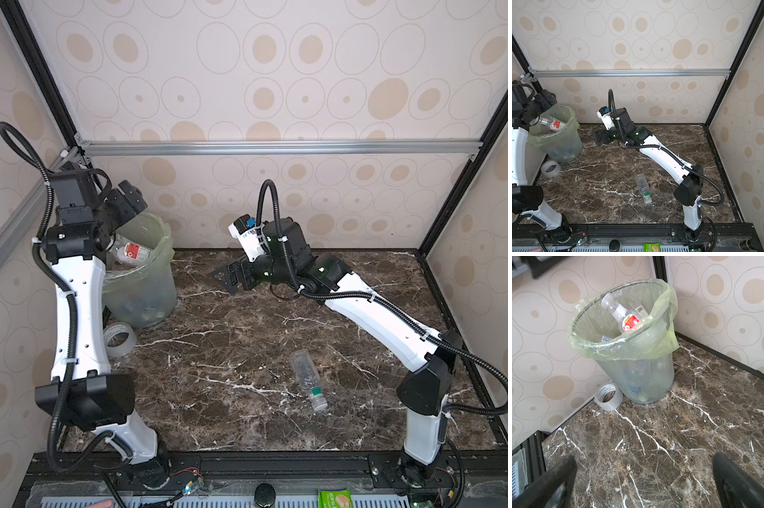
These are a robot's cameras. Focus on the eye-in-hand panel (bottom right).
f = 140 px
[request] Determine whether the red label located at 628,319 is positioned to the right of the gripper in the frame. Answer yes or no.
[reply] no
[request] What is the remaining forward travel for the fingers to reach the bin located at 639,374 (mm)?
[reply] Close to 280 mm.
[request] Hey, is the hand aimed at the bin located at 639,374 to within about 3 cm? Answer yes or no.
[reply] no
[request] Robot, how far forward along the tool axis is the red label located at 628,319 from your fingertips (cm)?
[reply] 33.7 cm or so.
